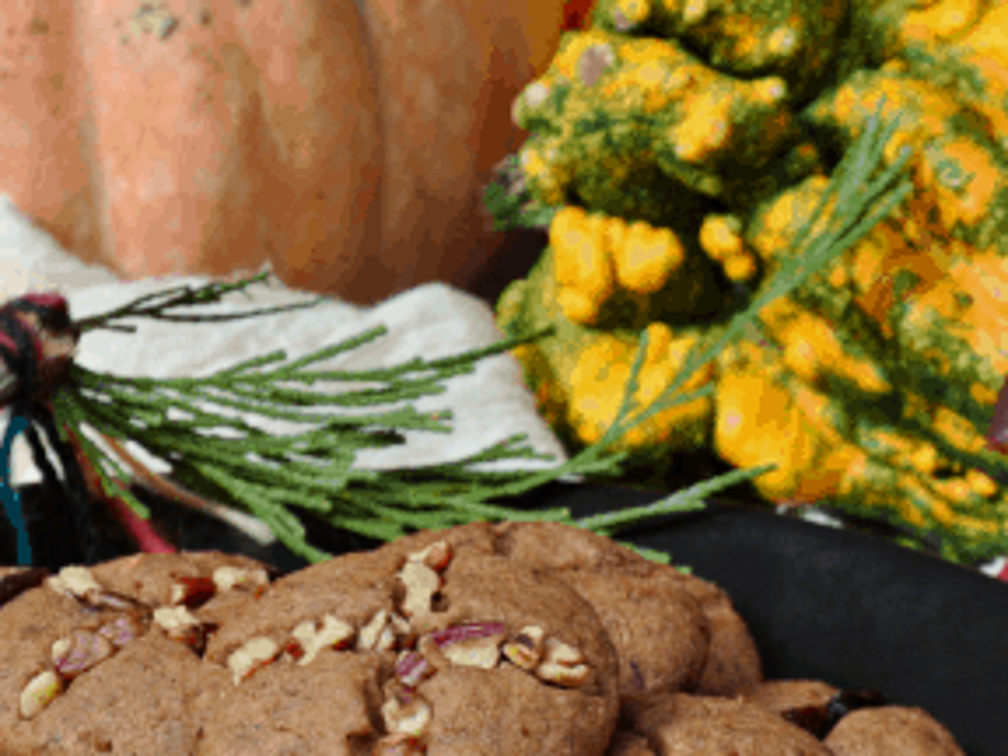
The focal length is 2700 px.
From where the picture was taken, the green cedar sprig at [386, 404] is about 52.9 centimetres away.
